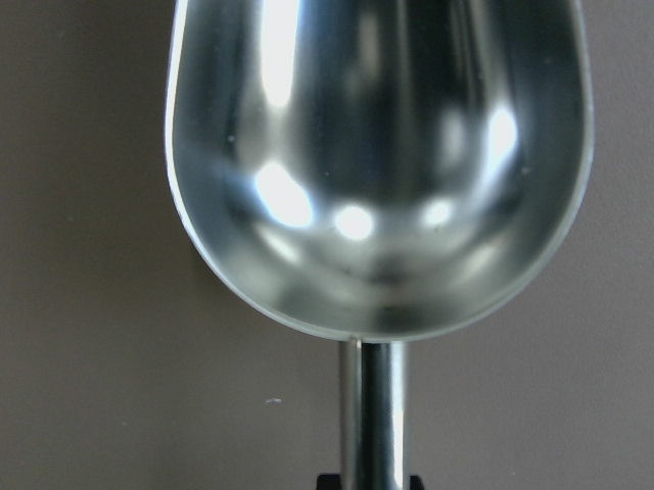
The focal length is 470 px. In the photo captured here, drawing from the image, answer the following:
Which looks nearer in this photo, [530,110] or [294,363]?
[530,110]

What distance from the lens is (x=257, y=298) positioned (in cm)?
12.3

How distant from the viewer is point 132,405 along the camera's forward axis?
18.0 centimetres

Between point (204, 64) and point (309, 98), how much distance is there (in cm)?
3.1

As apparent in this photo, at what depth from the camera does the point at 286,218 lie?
0.136 metres

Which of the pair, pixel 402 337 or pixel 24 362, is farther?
pixel 24 362

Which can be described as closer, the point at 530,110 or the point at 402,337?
the point at 402,337

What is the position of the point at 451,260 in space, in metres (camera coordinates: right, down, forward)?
(0.035, 0.005, 0.133)

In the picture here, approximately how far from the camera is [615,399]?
0.173 m

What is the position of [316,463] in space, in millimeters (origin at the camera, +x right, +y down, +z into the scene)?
(-5, 86, 183)

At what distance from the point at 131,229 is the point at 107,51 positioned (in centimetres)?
5.8

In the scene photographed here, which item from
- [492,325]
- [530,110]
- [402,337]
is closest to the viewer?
[402,337]

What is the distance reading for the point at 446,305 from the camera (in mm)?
127

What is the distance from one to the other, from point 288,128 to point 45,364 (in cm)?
12.9

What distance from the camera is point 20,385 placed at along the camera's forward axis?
179 millimetres

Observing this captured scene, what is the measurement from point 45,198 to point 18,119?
0.027 meters

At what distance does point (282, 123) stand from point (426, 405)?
0.376 ft

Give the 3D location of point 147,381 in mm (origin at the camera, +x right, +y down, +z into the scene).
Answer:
(-68, 52, 177)

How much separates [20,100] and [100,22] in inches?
1.46

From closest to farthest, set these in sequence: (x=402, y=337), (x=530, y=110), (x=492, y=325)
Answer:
(x=402, y=337) < (x=530, y=110) < (x=492, y=325)

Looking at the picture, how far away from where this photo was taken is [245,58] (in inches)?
5.28

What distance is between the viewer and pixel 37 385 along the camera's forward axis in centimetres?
17.9

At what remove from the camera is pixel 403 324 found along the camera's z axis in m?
0.120
